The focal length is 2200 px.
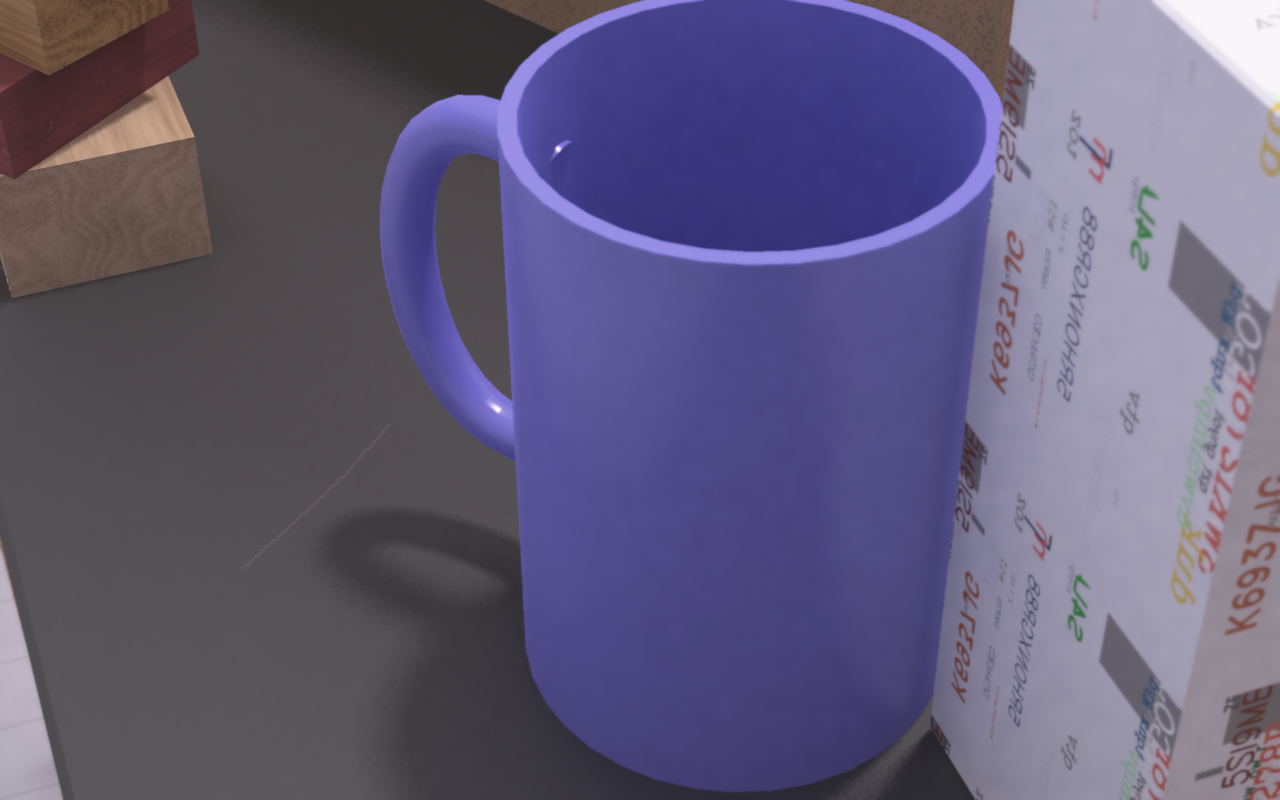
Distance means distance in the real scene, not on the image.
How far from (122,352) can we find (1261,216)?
29.0cm

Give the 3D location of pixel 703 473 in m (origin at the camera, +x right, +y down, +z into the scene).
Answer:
(0.010, 0.011, 0.335)

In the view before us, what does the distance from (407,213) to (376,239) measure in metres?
0.120

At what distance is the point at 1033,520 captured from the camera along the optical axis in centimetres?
33.0

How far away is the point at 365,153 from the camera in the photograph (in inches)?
21.12

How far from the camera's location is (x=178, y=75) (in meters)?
0.565

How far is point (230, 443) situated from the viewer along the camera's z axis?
0.453 m

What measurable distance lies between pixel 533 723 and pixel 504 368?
0.334 feet

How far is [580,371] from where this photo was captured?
0.334 meters

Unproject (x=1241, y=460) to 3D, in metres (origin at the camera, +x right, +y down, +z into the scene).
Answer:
(0.074, 0.007, 0.270)

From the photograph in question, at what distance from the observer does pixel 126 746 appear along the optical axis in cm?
39.0

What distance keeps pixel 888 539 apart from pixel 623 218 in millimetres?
78

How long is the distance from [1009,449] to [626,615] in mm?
70

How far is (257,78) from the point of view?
1.849ft

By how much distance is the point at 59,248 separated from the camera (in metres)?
0.489

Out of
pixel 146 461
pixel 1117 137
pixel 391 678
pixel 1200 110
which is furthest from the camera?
pixel 146 461

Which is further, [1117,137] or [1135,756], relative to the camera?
[1135,756]

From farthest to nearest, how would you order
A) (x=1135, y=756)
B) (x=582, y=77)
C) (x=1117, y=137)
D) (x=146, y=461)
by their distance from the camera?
(x=146, y=461) > (x=582, y=77) > (x=1135, y=756) > (x=1117, y=137)

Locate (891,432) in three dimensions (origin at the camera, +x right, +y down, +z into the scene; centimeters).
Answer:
(3.9, 0.5, 33.7)

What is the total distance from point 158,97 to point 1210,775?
29.2 cm

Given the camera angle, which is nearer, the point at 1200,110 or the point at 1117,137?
the point at 1200,110

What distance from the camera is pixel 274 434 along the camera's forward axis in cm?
45.5
